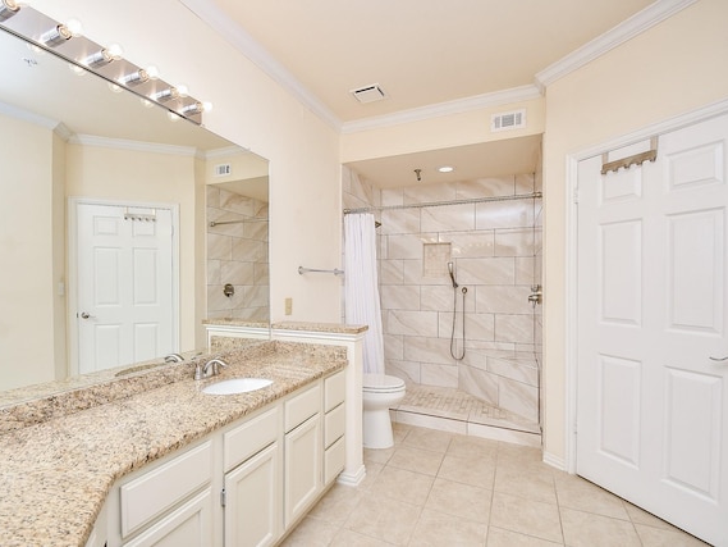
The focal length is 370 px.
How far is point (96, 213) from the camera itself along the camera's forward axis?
137 centimetres

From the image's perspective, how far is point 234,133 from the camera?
6.75 ft

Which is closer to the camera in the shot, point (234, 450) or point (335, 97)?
point (234, 450)

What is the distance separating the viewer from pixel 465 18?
2.00 m

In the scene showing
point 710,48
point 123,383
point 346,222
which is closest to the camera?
point 123,383

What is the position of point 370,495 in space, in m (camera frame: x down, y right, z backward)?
(1.29, 0.04, -2.14)

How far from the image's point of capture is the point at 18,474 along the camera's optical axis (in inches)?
34.6

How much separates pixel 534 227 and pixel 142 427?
364 cm

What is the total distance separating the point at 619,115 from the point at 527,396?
6.90ft

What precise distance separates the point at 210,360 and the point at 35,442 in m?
0.79

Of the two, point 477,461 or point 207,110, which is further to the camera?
point 477,461

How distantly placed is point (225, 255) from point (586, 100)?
2.36 metres

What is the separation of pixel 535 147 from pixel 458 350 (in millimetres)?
2147

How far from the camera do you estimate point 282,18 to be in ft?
6.42

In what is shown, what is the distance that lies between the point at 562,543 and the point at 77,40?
2.93 meters

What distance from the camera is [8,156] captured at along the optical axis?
1.12m

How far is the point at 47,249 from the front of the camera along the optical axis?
121 cm

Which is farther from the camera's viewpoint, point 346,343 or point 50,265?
point 346,343

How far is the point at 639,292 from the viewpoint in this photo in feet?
6.73

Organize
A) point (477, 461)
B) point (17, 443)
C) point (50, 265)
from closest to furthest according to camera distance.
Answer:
point (17, 443) < point (50, 265) < point (477, 461)

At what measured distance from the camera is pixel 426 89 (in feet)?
8.85

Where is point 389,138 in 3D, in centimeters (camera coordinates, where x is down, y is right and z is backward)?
(-115, 22, -315)

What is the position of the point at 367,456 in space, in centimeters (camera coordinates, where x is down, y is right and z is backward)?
(130, 2, -260)
